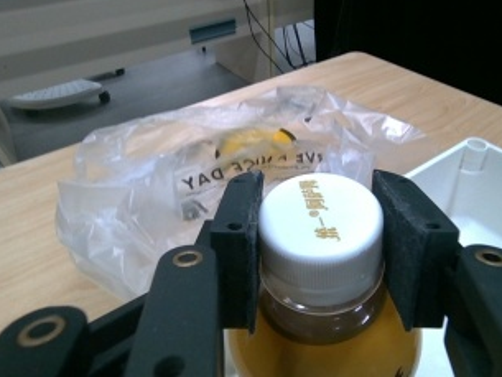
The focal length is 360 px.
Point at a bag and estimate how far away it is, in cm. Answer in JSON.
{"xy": [157, 163], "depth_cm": 31.7}
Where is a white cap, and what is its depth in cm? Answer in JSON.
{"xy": [321, 274], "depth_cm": 7.4}
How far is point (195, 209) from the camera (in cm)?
36.8
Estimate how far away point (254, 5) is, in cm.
155.6
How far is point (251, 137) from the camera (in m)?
0.37
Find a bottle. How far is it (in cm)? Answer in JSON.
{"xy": [331, 333], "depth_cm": 8.1}
